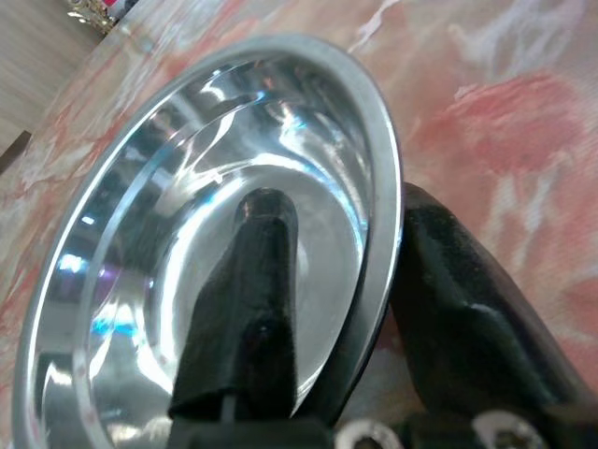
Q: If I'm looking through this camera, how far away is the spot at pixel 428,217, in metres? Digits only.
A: 0.083
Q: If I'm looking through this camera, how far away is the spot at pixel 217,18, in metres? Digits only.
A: 0.331
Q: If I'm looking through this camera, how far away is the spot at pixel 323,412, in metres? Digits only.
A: 0.062
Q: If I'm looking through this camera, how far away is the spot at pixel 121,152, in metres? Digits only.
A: 0.161
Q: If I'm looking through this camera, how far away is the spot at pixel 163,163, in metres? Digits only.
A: 0.167
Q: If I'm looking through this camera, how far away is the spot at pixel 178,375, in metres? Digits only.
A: 0.062
